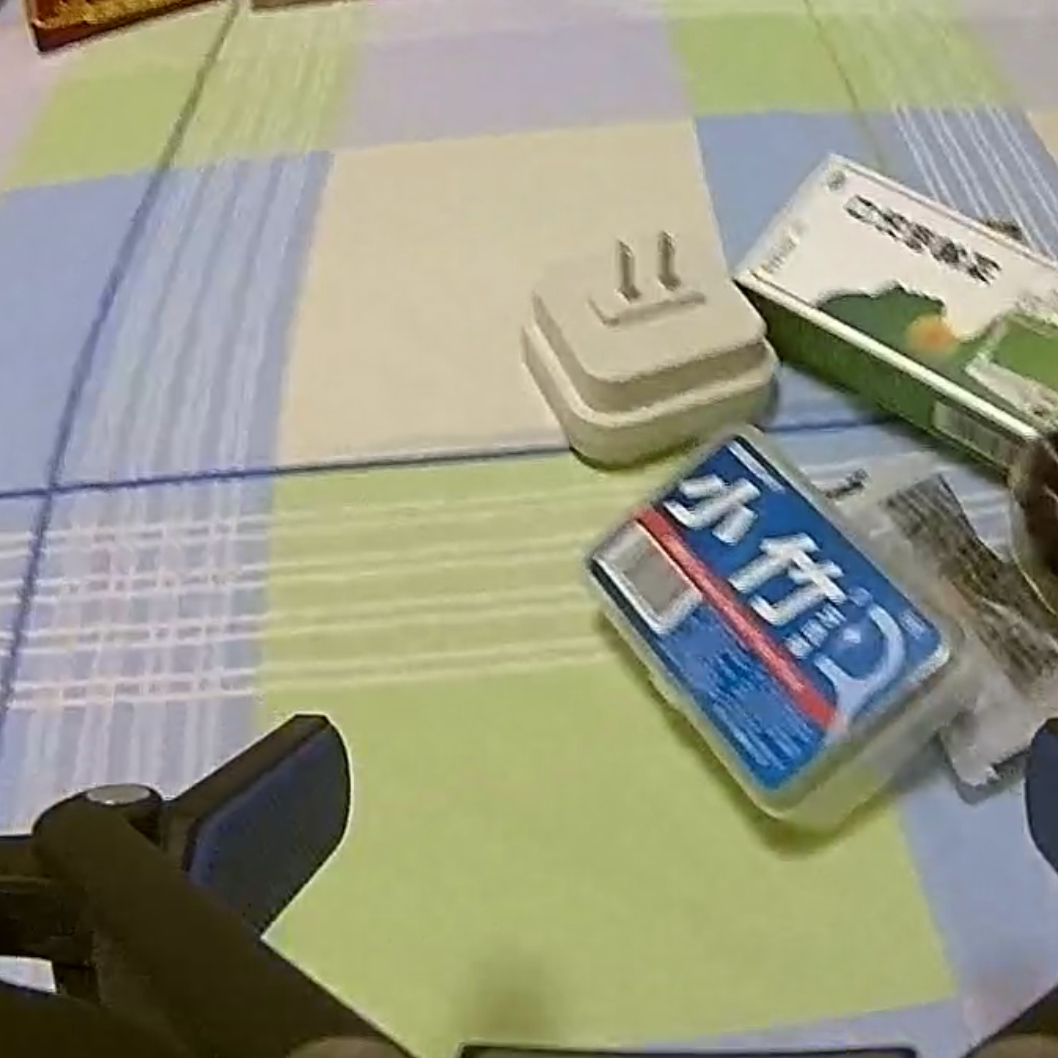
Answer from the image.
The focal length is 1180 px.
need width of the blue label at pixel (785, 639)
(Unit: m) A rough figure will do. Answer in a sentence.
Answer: The estimated width of the blue label at pixel (785, 639) is 0.05 m.
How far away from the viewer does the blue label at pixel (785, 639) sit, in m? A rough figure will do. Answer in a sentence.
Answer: The distance from the camera to the blue label at pixel (785, 639) is 0.24 m.
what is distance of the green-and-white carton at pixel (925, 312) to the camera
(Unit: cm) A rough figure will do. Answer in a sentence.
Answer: Measured from the camera, the green-and-white carton at pixel (925, 312) is 32 cm away.
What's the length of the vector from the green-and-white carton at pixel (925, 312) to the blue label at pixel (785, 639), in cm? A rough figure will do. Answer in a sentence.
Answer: Going straight from the green-and-white carton at pixel (925, 312) to the blue label at pixel (785, 639) covers 12 cm.
